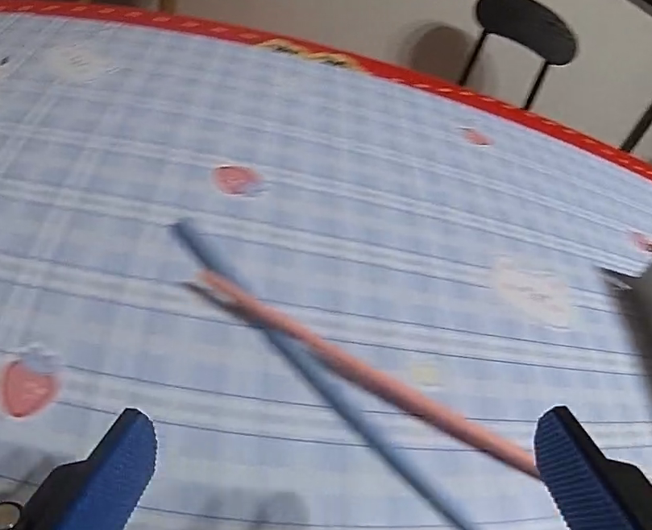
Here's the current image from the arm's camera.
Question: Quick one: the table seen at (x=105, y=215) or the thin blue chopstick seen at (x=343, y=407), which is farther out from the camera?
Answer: The table

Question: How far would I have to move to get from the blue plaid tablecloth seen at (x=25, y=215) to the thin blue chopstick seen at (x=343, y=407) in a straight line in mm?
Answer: 180 mm

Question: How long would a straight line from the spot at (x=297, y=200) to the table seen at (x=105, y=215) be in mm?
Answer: 107 mm

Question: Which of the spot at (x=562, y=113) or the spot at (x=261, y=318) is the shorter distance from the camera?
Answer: The spot at (x=261, y=318)

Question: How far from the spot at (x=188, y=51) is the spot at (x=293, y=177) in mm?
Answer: 167 mm

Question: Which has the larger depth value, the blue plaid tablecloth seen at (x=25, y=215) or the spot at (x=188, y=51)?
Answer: The spot at (x=188, y=51)

